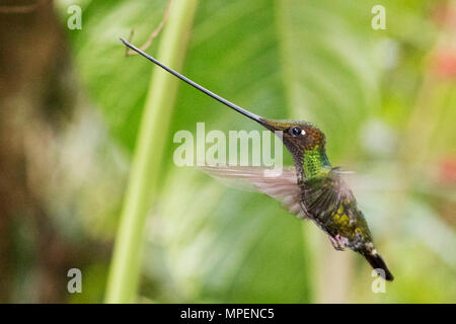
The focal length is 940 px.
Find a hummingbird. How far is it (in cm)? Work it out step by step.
Pixel: (303, 180)
Opposite edges: (121, 38), (392, 275)
Apparent size = sqrt((392 - 121)^2 + (275 - 38)^2) = 360 px
True size ≈ 19.2 cm
Distance = focal length * true size / apparent size = 940 * 19.2 / 360 = 50.1 cm
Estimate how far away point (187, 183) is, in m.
0.68
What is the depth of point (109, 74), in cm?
66.7
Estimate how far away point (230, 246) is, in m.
0.69
